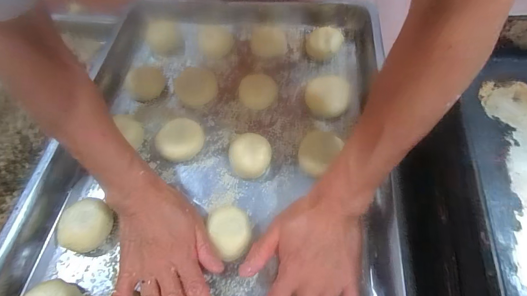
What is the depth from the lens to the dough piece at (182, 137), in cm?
36.8
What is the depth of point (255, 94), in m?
0.377
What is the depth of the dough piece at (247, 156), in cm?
35.3
